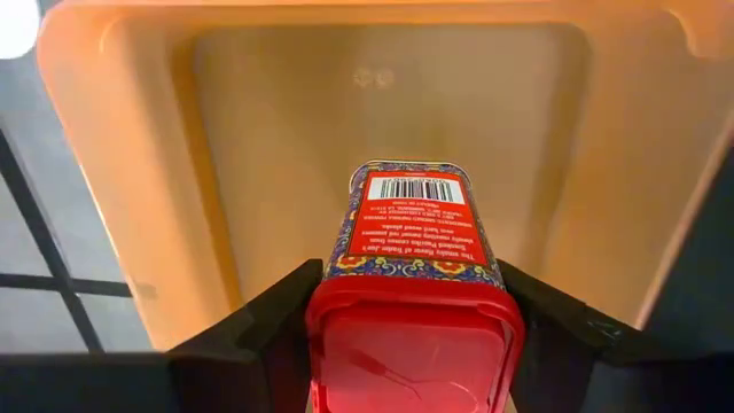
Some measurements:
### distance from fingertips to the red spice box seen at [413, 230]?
0.8 in away.

